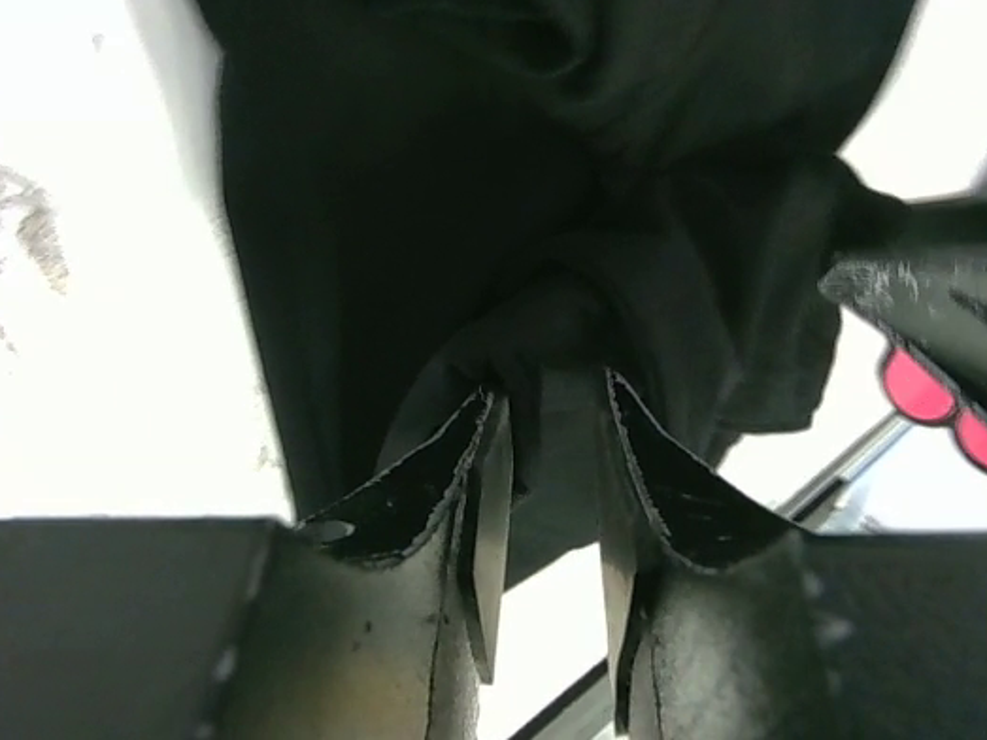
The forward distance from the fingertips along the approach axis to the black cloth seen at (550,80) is 0.044 m.
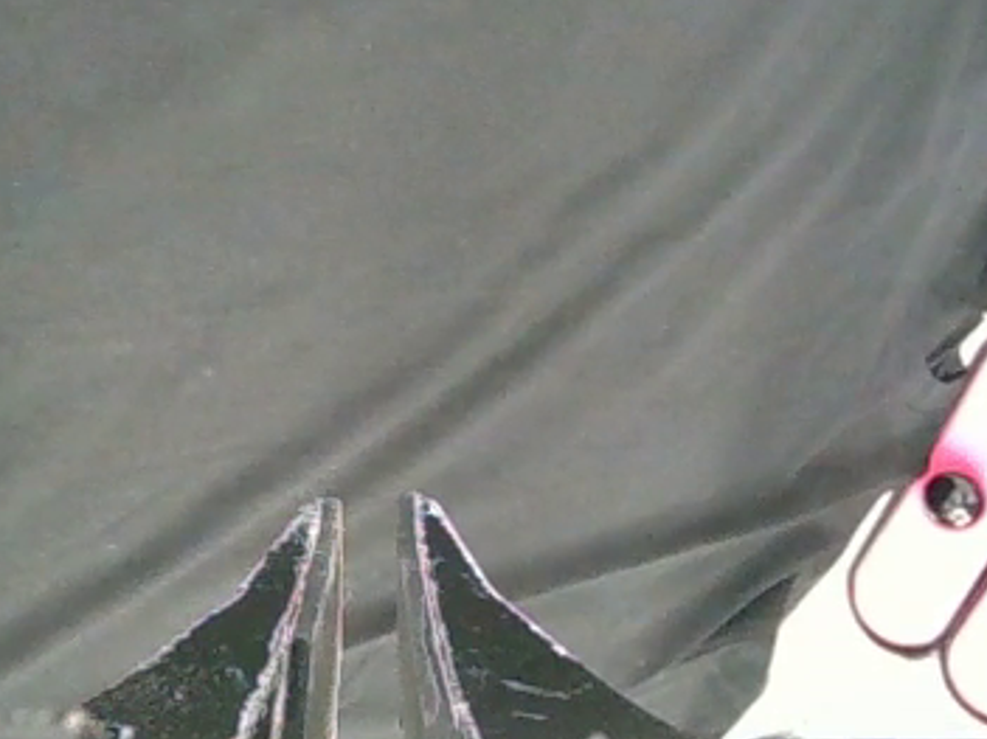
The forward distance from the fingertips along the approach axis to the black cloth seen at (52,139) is 0.093 m.
